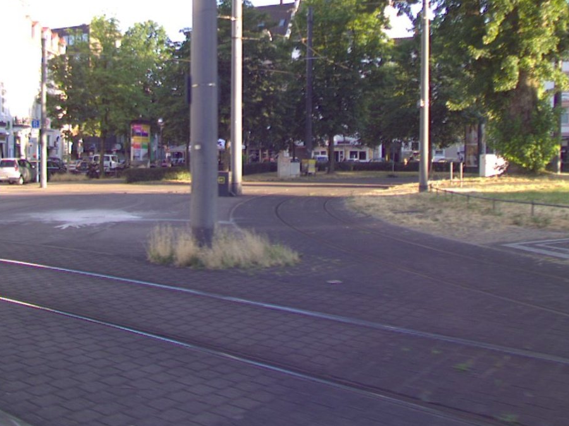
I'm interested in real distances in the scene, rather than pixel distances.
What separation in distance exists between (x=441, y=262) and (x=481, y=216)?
545 cm

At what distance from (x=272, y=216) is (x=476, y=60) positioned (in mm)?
13525

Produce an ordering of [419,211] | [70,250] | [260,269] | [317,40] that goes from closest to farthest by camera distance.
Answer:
[260,269] → [70,250] → [419,211] → [317,40]

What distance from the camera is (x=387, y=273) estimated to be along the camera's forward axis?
936 cm

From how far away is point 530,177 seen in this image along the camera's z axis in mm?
28922

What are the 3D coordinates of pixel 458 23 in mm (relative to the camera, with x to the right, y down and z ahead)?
(8147, -8705, 30079)

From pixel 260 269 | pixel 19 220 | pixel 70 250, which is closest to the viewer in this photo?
pixel 260 269

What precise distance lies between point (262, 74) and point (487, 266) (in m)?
28.8

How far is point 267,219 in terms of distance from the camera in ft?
54.7

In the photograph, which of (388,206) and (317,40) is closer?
(388,206)

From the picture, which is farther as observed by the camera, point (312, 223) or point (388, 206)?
point (388, 206)

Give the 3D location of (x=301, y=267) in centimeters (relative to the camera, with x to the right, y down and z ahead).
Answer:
(23, 78, 961)

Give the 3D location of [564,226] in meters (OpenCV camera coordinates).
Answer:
(5.53, 0.24, 13.30)

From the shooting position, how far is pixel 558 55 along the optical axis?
29479 mm

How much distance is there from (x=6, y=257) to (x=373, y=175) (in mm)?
40084

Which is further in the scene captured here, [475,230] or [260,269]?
[475,230]

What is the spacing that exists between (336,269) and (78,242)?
5108mm

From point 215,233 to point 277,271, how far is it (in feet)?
16.1

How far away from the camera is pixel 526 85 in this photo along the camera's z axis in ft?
92.9

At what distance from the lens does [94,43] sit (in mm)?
42790

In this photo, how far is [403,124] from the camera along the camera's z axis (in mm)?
48516

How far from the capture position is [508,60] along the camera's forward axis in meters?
26.0

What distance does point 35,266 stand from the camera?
9.17m
